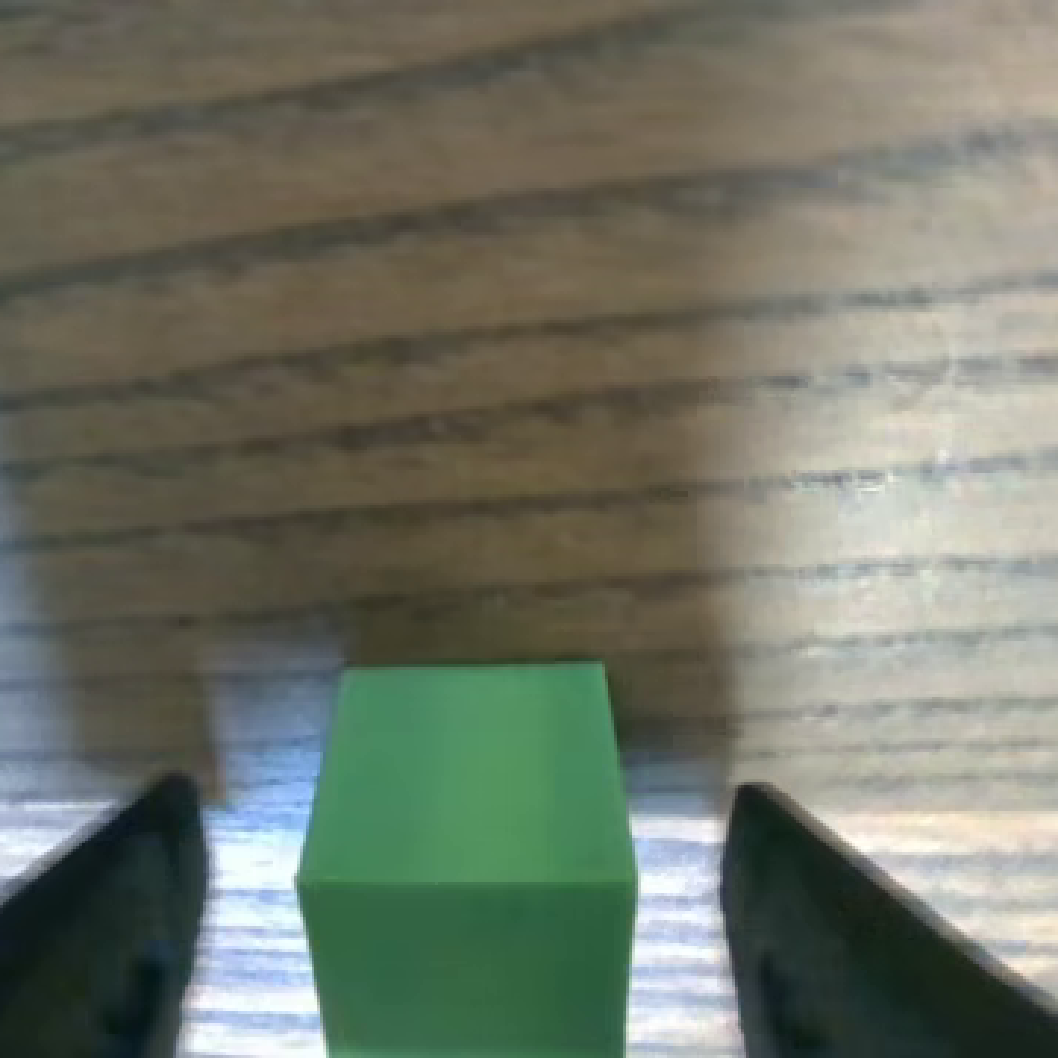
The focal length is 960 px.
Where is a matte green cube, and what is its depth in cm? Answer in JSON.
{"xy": [471, 868], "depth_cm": 7.3}
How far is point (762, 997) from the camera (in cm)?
8.4
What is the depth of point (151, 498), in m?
0.09
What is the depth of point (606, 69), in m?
0.07
